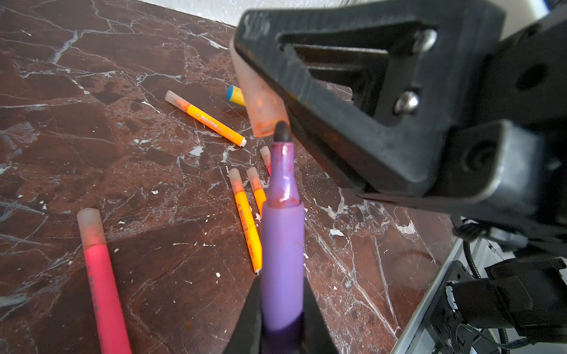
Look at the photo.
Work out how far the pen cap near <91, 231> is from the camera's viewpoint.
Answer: The depth of the pen cap near <91, 231> is 178 mm.
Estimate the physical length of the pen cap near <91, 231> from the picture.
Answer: The physical length of the pen cap near <91, 231> comes to roughly 34 mm.
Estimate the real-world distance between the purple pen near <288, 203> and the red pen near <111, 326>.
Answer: The vector from the purple pen near <288, 203> to the red pen near <111, 326> has a length of 193 mm.
